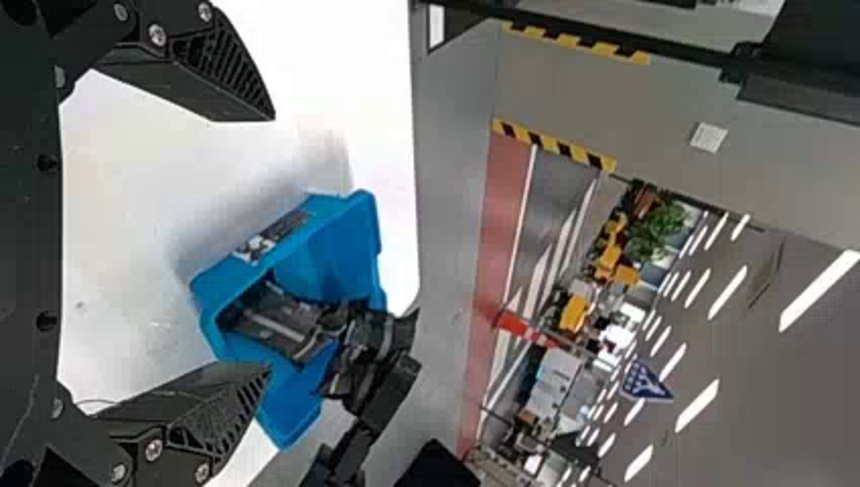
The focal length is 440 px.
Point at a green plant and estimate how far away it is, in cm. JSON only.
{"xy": [662, 224], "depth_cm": 981.1}
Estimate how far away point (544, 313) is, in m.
7.90
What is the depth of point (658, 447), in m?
5.64
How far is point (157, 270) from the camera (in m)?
0.41
